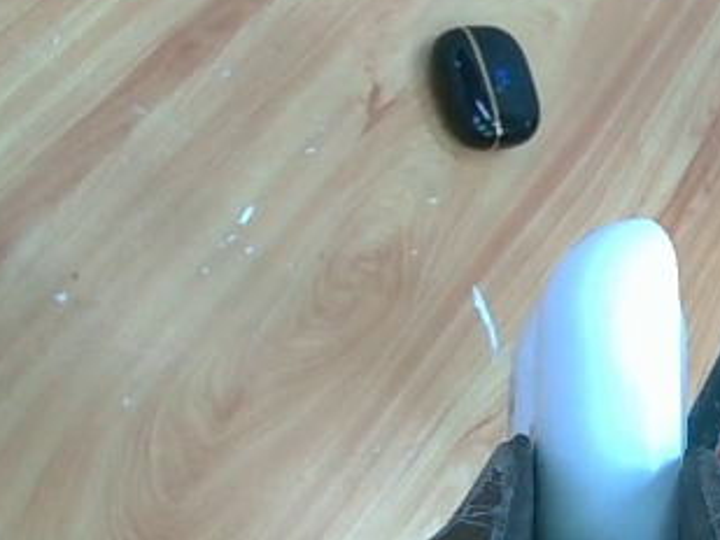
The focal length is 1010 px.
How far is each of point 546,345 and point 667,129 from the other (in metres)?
0.391

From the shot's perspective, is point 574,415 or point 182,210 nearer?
point 574,415

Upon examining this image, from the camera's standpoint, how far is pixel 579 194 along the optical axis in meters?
0.466

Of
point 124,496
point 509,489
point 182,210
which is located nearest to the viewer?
point 509,489

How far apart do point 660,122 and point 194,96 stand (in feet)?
0.755

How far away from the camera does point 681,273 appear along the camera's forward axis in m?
0.483

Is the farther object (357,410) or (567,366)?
(357,410)

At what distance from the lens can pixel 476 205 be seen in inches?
17.36

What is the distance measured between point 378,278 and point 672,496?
288 millimetres

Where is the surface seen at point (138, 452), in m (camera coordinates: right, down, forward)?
(-0.071, 0.062, 0.362)

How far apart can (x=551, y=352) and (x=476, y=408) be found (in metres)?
0.283

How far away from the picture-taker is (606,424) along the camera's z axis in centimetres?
13.1

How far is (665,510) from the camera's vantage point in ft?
0.422

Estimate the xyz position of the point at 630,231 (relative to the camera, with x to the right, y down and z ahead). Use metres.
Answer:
(0.039, -0.006, 0.143)

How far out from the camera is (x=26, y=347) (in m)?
0.357

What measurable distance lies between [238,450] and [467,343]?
0.104 metres

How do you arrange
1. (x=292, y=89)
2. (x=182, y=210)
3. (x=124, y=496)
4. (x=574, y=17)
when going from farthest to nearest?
(x=574, y=17)
(x=292, y=89)
(x=182, y=210)
(x=124, y=496)

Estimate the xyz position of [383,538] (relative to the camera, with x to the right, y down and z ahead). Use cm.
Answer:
(0.9, 10.3, 38.8)

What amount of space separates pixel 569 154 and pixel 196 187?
173 millimetres

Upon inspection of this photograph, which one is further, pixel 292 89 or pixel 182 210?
pixel 292 89

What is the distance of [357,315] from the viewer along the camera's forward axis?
40.6 centimetres

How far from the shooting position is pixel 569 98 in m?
0.476

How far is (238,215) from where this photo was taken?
0.396 metres
